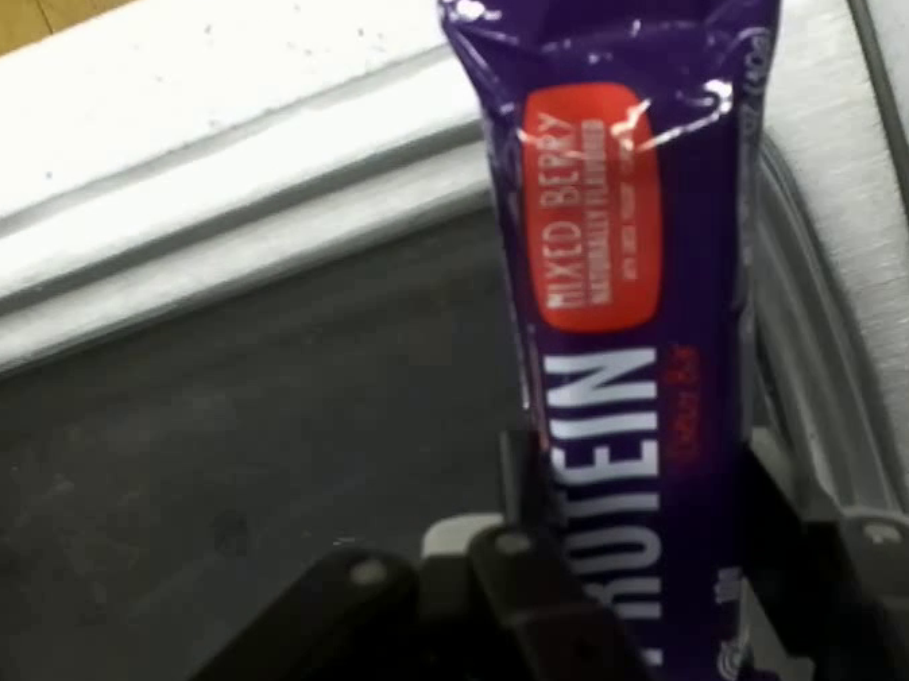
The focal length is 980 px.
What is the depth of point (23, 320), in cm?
29.6
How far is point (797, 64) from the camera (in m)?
0.255
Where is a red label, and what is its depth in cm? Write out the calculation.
Position in the image: (592, 184)
Endpoints: (588, 84), (595, 332)
Span in the image = sqrt((595 - 588)^2 + (332 - 84)^2) = 248 px
Physical span: about 3.4 cm
Depth = focal length * physical span / span in the image = 980 * 3.4 / 248 = 13.4 cm
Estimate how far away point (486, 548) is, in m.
0.126
